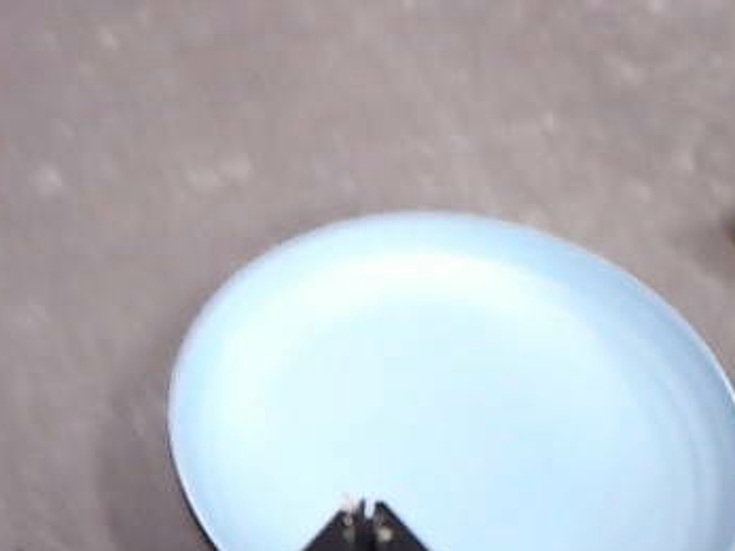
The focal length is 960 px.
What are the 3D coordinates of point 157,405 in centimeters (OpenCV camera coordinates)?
(-7.8, 4.9, 35.6)

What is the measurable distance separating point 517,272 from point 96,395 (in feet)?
0.579

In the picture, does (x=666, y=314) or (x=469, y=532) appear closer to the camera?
(x=469, y=532)

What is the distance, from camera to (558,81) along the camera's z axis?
55.0 centimetres

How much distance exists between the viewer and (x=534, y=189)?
1.554 ft

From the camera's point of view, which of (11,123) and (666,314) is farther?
(11,123)

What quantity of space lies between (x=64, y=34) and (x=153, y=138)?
11.2 cm

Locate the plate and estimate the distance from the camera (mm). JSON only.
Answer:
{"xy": [460, 431], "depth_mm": 351}

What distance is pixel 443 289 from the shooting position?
0.402 m

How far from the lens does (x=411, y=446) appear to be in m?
0.345

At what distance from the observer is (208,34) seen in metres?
0.558

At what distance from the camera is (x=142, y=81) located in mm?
519

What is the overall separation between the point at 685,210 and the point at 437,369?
173 mm

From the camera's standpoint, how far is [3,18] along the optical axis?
554mm

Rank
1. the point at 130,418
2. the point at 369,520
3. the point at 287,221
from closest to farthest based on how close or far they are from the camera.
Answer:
the point at 369,520
the point at 130,418
the point at 287,221

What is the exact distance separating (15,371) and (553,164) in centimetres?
27.6

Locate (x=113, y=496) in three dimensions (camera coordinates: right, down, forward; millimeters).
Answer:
(-87, 76, 325)

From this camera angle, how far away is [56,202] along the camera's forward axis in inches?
17.29
